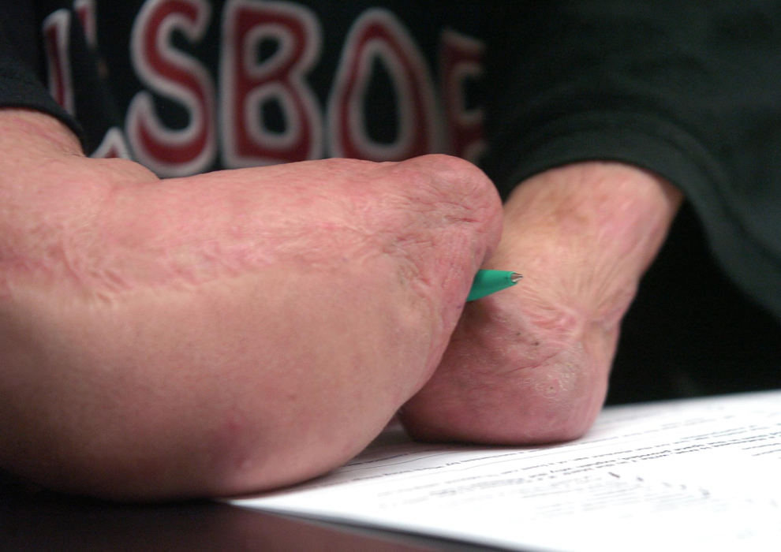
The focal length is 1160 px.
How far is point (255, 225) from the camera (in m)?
0.391
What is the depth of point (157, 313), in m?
0.376
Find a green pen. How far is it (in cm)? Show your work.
Position in the image: (491, 282)
Opposite edges: (466, 297), (518, 274)
Apparent size = √((518 - 466)² + (297 - 274)²) = 57 px
Physical size ≈ 2.2 cm
Depth = focal length · physical size / apparent size = 1160 · 2.2 / 57 = 44.8 cm
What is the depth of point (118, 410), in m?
0.377
